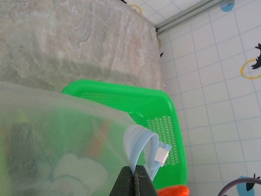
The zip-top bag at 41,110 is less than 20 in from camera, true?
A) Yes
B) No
A
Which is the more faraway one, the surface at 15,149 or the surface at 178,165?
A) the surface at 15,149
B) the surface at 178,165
B
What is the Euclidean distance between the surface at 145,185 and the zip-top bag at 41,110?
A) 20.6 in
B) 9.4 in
B
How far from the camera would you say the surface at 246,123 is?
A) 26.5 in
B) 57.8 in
A
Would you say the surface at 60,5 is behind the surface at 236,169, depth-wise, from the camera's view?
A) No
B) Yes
A
